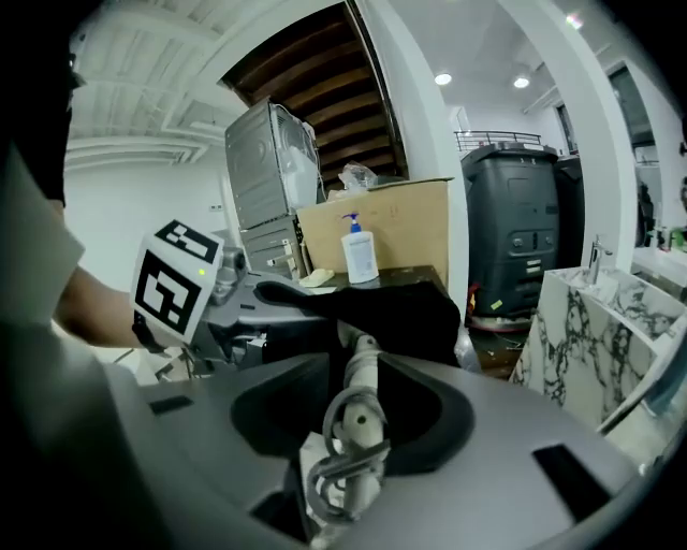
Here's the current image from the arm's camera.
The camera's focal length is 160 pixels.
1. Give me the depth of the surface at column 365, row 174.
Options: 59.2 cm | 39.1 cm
59.2 cm
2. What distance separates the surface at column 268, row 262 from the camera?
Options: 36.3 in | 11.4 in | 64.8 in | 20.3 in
20.3 in
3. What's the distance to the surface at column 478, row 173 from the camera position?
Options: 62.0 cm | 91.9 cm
62.0 cm
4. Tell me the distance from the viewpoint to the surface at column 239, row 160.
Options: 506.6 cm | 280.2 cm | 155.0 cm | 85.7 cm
85.7 cm
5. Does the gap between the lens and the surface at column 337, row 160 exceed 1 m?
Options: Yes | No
Yes
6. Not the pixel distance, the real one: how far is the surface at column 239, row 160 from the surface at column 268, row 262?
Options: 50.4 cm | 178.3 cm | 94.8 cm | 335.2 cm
94.8 cm
